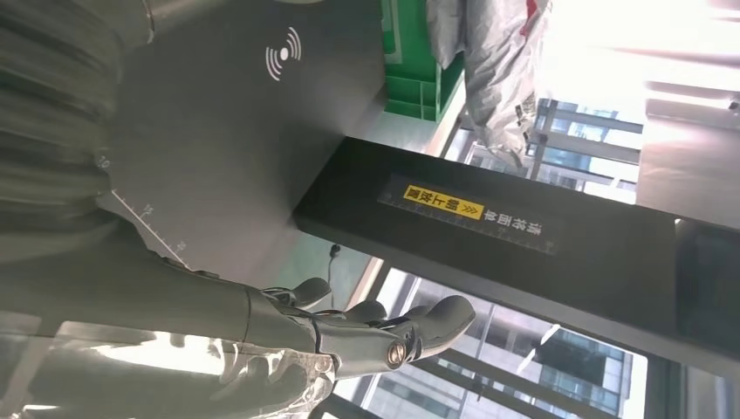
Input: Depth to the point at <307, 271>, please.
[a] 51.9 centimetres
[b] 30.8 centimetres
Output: [a]
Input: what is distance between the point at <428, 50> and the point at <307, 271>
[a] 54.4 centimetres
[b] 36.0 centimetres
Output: [b]
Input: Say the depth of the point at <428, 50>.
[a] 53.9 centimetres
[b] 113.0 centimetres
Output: [a]
